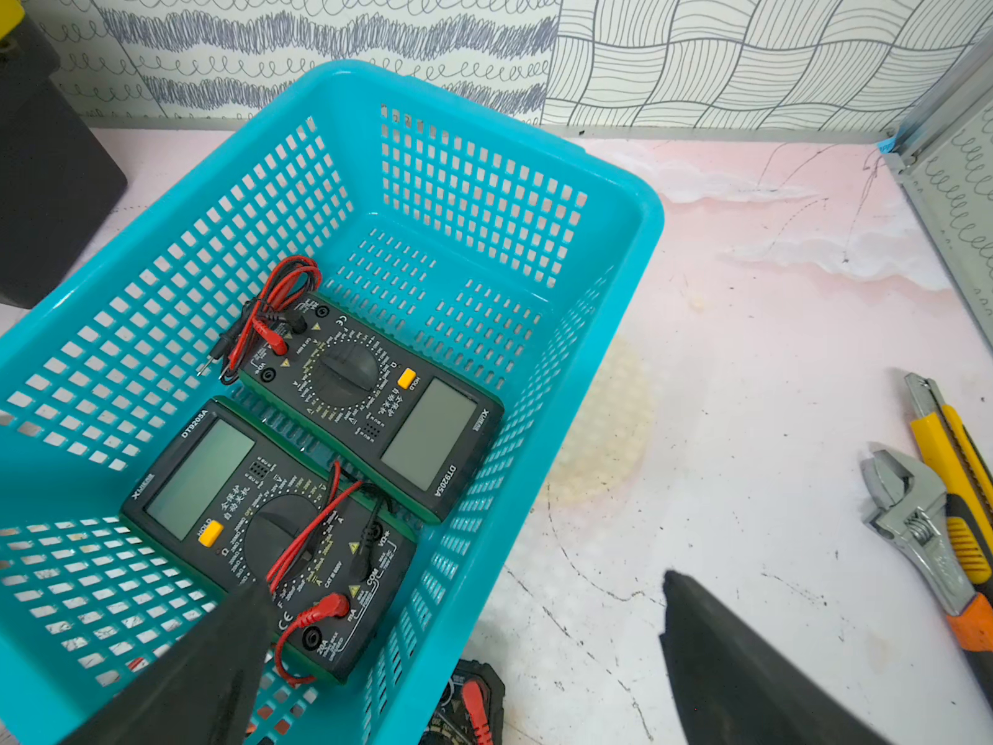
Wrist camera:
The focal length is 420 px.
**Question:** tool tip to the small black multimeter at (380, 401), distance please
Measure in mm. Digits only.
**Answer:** 189

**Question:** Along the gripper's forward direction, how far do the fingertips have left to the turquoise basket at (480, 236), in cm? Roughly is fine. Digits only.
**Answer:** 28

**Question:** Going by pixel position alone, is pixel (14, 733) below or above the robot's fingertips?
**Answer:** below

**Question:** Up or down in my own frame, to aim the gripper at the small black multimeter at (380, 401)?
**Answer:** down

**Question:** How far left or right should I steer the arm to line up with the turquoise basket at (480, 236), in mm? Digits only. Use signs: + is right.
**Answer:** 13

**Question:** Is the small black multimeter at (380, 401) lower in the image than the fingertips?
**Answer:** no

